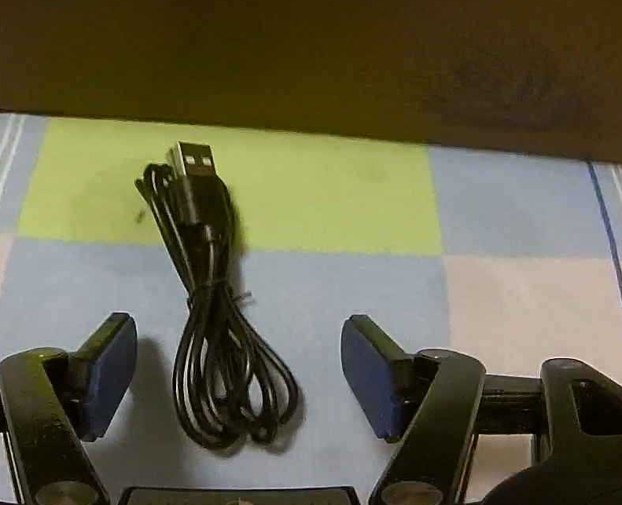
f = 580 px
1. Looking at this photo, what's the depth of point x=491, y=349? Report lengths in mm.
188 mm
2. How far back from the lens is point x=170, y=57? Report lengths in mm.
181 mm
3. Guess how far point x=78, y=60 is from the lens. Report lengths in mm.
180 mm
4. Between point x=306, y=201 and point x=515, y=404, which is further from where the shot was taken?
Point x=306, y=201
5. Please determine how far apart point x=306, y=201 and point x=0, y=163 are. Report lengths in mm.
114 mm
